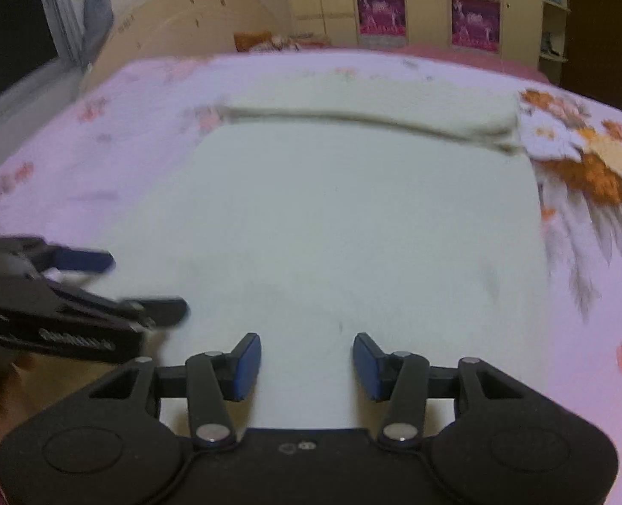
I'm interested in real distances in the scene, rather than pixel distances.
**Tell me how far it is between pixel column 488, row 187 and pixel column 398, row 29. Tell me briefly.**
Somewhere around 98.9 inches.

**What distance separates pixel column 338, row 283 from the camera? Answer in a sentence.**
It's roughly 7.3 inches from the lens.

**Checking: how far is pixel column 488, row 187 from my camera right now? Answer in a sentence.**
It's about 9.0 inches away.

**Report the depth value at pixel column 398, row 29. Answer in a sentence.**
The camera is 78.1 inches from pixel column 398, row 29.

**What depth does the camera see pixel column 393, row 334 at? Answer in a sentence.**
That's 6.2 inches.

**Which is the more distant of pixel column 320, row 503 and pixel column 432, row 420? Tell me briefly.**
Farther: pixel column 432, row 420

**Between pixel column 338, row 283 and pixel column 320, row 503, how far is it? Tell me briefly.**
Best guess: 5.9 inches.

